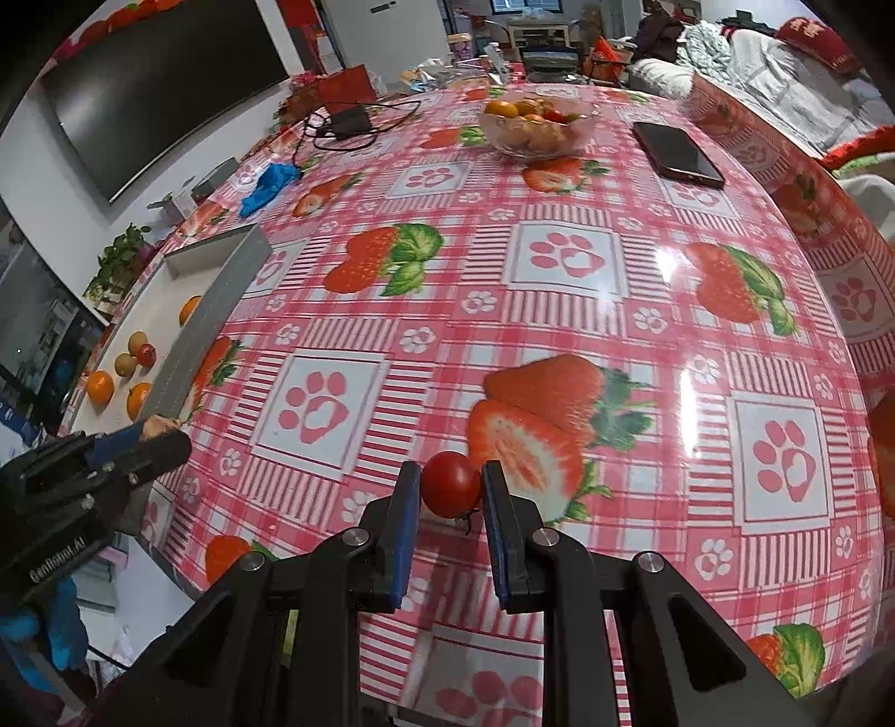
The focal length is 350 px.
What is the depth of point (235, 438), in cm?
18.0
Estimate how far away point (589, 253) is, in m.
0.20
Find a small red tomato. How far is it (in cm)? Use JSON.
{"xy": [448, 483], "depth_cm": 10.9}
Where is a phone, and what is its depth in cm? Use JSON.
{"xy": [672, 152], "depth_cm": 24.3}
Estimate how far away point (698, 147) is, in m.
0.25
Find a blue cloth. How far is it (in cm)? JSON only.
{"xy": [274, 178], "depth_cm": 36.5}
